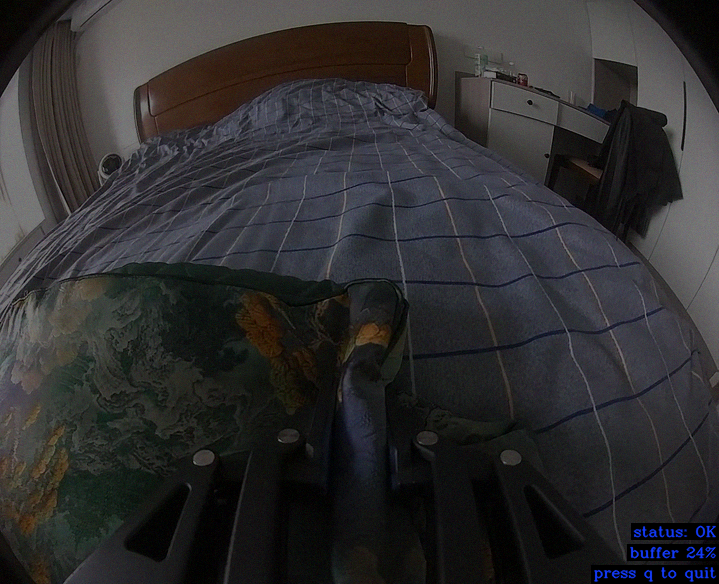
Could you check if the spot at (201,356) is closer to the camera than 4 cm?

nope

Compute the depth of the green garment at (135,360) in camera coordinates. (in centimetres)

around 8.9 cm

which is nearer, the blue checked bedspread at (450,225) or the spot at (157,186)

the blue checked bedspread at (450,225)

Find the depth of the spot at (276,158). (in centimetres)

around 42.3 cm

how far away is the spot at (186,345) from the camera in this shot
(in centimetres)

around 10.1 cm

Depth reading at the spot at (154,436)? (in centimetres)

around 8.2 cm

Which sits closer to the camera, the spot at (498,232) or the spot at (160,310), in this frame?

the spot at (160,310)

